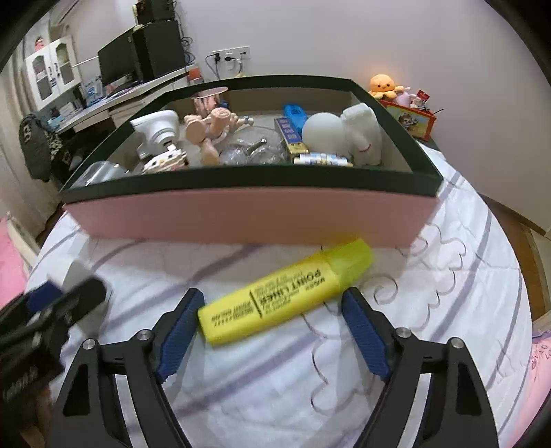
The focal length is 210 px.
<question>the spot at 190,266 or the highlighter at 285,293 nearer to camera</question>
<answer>the highlighter at 285,293</answer>
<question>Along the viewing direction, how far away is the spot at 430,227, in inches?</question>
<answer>5.3 inches</answer>
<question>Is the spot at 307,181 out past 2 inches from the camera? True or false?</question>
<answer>true</answer>
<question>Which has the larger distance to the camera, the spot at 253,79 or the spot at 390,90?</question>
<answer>the spot at 390,90</answer>
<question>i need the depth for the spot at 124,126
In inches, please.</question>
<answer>7.3 inches</answer>
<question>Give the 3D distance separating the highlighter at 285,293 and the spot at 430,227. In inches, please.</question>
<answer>5.0 inches</answer>
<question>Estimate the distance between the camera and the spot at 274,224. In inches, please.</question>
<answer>4.8 inches</answer>
